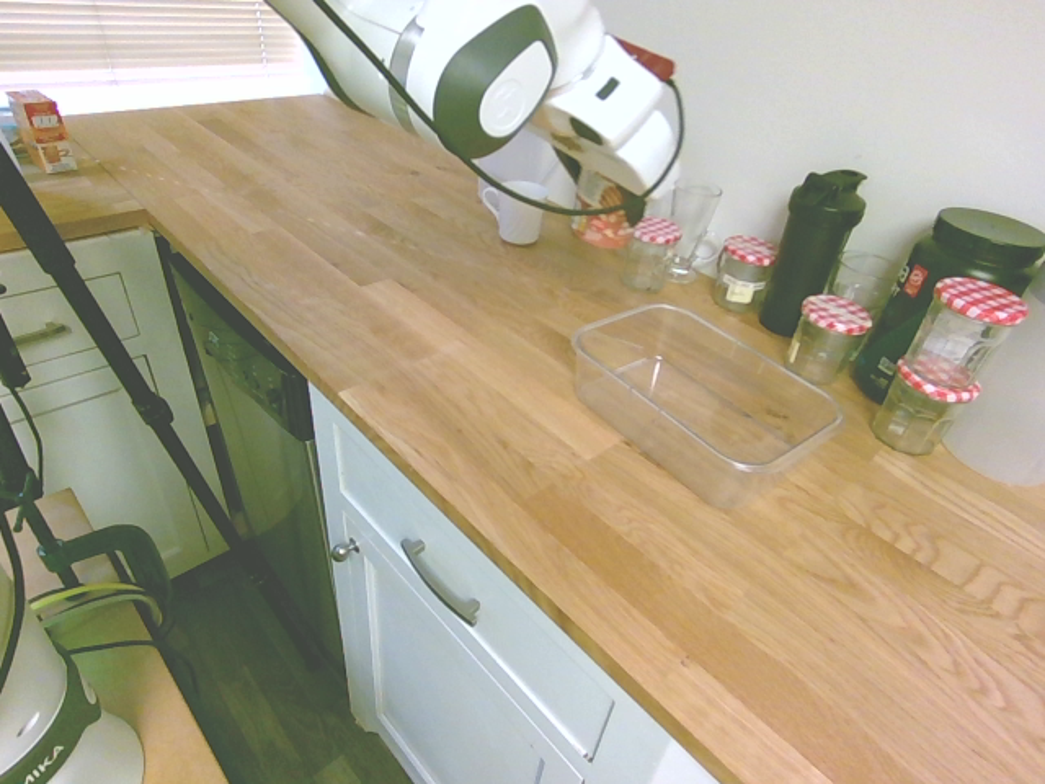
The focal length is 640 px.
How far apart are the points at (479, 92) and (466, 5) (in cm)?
5.3
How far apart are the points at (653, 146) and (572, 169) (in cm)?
16.2
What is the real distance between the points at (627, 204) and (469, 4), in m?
0.279
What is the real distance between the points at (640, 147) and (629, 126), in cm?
2.4
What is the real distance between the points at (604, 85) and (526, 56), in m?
0.099
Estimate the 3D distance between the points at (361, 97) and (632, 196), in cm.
28.1
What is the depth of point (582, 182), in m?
0.706
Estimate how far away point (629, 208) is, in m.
0.657
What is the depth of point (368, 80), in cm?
47.0
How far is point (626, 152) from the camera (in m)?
0.528
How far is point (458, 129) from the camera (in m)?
0.444
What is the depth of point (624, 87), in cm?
50.9
